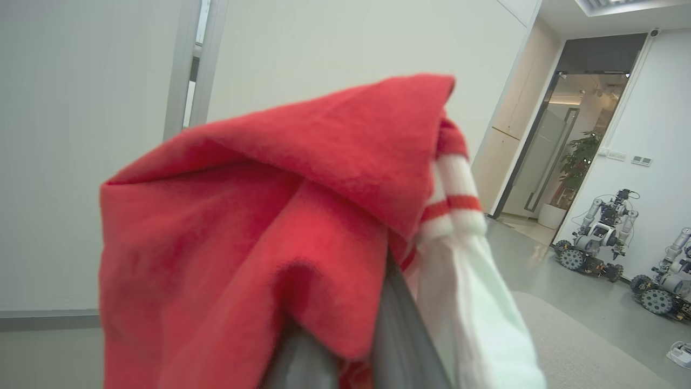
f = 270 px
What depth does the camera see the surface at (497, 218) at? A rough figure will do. 402 cm
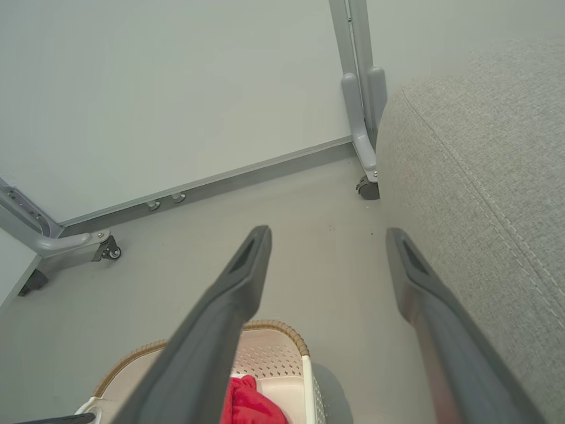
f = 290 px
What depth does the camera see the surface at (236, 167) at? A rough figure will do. 84 cm
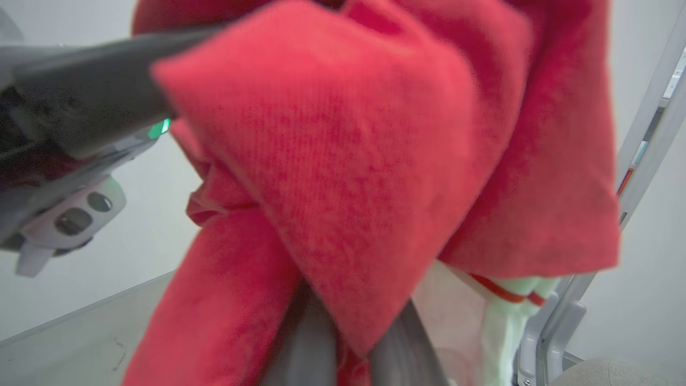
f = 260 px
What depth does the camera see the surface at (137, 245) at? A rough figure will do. 68 cm
